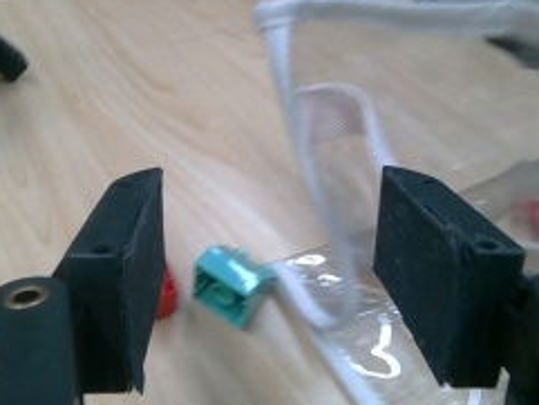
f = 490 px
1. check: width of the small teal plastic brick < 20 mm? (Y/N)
N
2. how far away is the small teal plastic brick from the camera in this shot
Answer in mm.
I'd estimate 225 mm.
